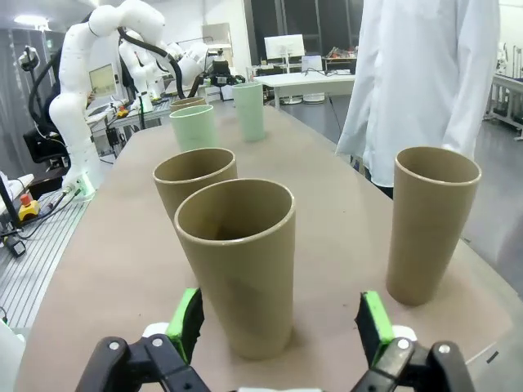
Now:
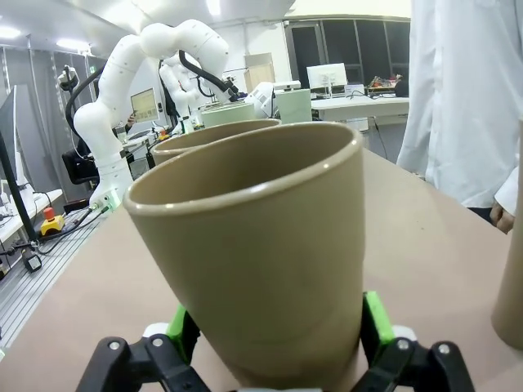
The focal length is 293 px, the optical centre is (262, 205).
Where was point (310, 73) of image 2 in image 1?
[267, 43]
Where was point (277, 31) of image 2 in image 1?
[236, 1]
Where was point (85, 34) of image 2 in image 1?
[42, 10]
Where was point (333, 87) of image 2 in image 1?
[291, 58]
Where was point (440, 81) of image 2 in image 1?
[380, 79]
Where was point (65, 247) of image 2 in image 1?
[44, 230]
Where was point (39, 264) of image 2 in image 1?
[23, 248]
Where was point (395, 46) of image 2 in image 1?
[354, 18]
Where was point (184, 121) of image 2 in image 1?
[142, 96]
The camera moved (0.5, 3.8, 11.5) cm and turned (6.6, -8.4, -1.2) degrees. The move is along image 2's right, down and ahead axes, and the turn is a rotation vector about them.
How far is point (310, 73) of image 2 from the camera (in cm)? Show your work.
Same point in image 1: (267, 43)
Lens distortion: too large to triangulate
Depth by eye ≈ 504.3 cm
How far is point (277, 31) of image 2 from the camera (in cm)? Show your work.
Same point in image 1: (236, 1)
Lens distortion: too large to triangulate
Depth by eye ≈ 576.8 cm
